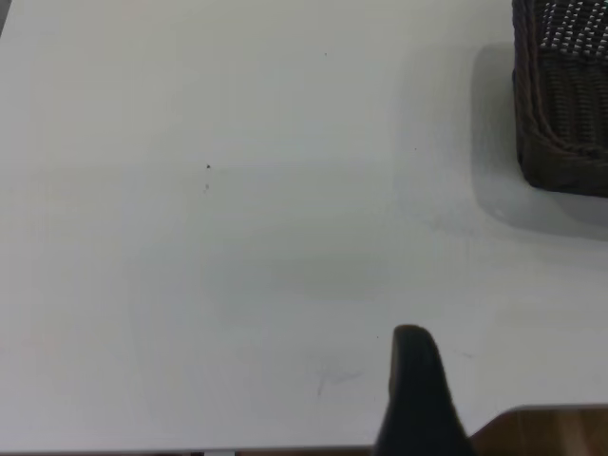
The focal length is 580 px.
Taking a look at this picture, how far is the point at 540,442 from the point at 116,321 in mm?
313

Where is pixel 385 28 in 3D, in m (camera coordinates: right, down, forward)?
(0.073, -0.203, 0.576)

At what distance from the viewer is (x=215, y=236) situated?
1.536ft

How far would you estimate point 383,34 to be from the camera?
0.572 m

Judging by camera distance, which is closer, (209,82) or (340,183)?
(340,183)

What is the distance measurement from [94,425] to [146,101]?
28.5 cm

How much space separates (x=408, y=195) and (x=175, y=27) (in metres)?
0.289

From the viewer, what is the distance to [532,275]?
1.477ft

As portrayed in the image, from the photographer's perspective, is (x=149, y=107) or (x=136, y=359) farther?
(x=149, y=107)

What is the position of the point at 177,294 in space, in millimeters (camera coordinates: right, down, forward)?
(-102, 46, 444)

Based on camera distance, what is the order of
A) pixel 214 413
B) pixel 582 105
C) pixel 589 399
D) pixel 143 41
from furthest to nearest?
pixel 143 41 → pixel 582 105 → pixel 214 413 → pixel 589 399

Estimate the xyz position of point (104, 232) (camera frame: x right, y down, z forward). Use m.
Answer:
(-0.165, -0.002, 0.470)

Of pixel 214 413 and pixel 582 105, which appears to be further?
pixel 582 105

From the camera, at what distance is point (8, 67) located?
550 mm

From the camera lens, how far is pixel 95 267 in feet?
1.493

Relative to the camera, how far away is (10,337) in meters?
0.429

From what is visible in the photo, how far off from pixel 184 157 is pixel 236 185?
5.4 cm

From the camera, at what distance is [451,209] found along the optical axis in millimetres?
479

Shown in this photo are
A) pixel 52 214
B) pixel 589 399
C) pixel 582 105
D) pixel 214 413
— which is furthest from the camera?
pixel 582 105

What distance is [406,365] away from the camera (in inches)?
4.21

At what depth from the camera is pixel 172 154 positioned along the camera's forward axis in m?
0.506

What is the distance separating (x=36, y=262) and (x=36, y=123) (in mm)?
138

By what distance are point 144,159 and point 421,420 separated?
0.453 meters
